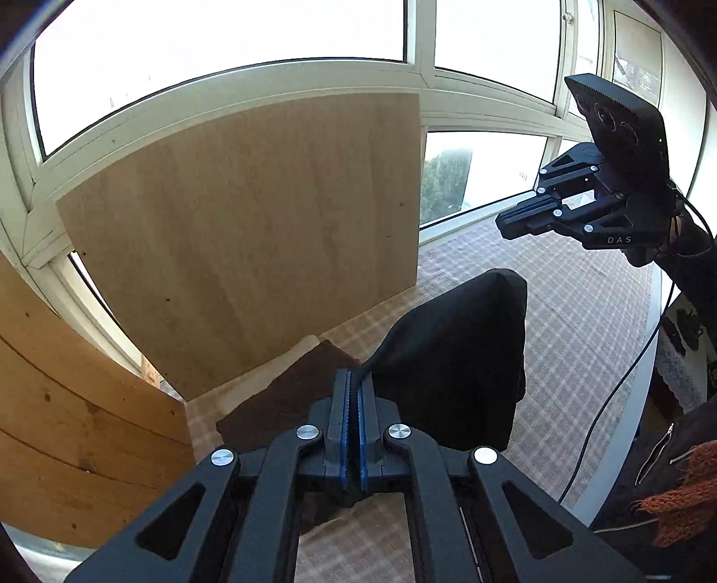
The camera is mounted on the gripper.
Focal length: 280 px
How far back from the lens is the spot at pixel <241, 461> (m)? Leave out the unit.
0.069
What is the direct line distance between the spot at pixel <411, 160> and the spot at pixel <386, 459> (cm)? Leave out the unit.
41.3
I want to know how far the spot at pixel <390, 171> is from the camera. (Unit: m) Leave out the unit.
0.372
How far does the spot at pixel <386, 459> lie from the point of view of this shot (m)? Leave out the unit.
0.073
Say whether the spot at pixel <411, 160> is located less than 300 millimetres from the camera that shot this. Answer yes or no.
No
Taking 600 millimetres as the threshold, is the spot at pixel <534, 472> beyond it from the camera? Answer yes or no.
No
